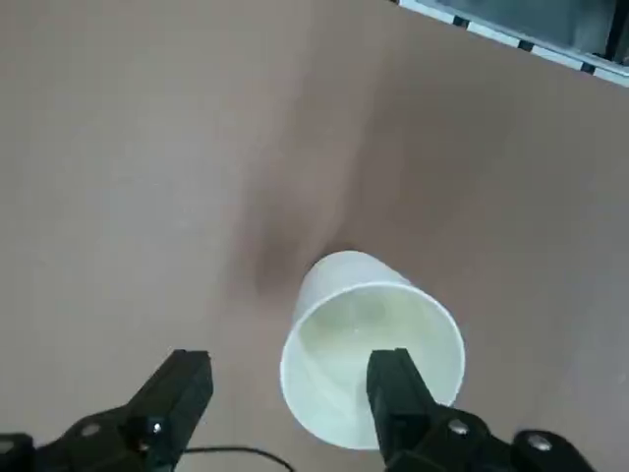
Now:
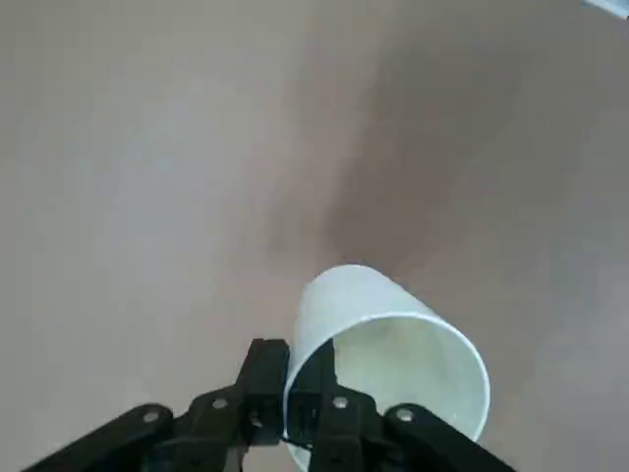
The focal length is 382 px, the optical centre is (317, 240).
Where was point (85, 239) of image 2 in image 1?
[17, 336]
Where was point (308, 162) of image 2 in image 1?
[251, 244]
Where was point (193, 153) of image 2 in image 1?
[126, 241]
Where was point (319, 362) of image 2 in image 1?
on the gripper
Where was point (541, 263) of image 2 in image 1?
[521, 335]
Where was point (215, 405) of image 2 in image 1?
on the gripper
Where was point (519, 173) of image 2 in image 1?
[485, 242]
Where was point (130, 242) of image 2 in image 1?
[65, 336]
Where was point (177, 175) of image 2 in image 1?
[111, 264]
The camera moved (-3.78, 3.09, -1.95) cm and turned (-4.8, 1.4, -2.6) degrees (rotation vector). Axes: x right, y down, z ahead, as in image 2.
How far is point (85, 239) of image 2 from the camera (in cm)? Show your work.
Match in image 1: (17, 336)
Lens distortion: small
Corrected for the turn = (17, 336) rotated by (4.8, -1.4, 2.6) degrees = (3, 290)
Disparity in x = 3 - 85 = -82 px
Pixels from centre = 3 - 317 = -314 px
Depth = (focal length · move right - pixels from centre · move ahead) / disparity = (382 · (-3.78) - (-314) · (-1.95)) / (-82) = (-1443.96 - 612.3) / (-82) = -2056.26 / (-82) = 25.1 cm
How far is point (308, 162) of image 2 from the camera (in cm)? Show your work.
Match in image 1: (251, 244)
Lens distortion: small
Corrected for the turn = (251, 244) rotated by (4.8, -1.4, 2.6) degrees = (242, 209)
Disparity in x = 242 - 308 = -66 px
Pixels from centre = 242 - 317 = -75 px
Depth = (focal length · move right - pixels from centre · move ahead) / disparity = (382 · (-3.78) - (-75) · (-1.95)) / (-66) = (-1443.96 - 146.25) / (-66) = -1590.21 / (-66) = 24.1 cm
